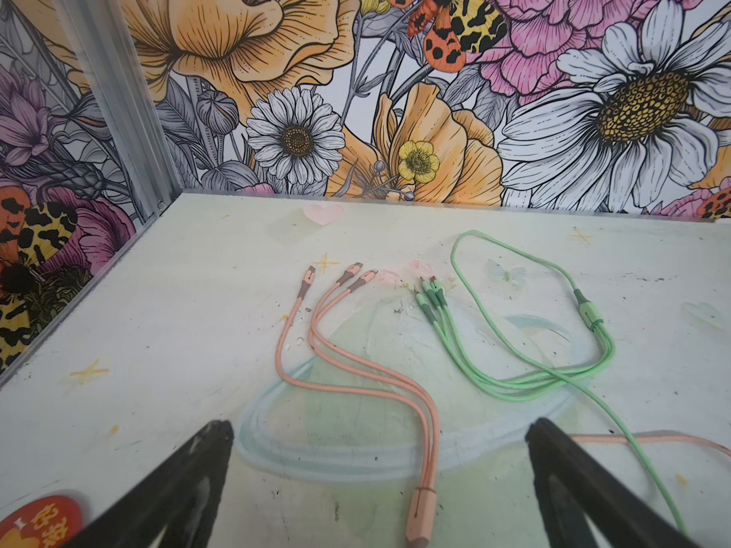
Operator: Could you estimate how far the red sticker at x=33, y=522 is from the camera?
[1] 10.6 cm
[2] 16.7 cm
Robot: 2
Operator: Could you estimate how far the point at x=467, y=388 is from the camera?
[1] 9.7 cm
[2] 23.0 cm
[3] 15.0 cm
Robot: 2
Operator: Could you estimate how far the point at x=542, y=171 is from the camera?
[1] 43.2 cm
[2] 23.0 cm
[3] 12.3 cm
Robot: 1
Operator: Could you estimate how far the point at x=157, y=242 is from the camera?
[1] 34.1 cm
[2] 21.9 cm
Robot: 1
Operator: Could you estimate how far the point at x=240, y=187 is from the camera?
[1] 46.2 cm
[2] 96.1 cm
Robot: 1
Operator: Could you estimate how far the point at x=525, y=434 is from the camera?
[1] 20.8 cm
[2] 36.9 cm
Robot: 1
